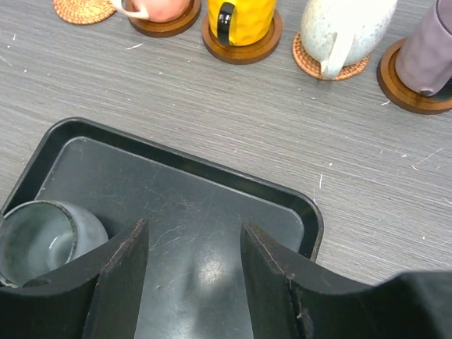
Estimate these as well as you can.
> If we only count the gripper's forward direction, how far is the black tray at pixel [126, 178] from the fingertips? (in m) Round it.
0.17 m or so.
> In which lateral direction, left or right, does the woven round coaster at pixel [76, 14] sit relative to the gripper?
From what I can see, left.
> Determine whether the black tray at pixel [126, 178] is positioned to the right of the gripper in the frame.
No.
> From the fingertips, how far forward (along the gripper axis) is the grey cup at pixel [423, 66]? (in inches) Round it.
I'd say 9 in.
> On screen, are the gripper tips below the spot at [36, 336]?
No.
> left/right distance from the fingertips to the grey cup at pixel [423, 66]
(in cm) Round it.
25 cm right, more or less.
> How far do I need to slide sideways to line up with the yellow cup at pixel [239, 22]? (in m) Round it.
It comes to 0.05 m right.
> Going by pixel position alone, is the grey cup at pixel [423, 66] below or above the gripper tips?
In the picture, the grey cup at pixel [423, 66] is above the gripper tips.
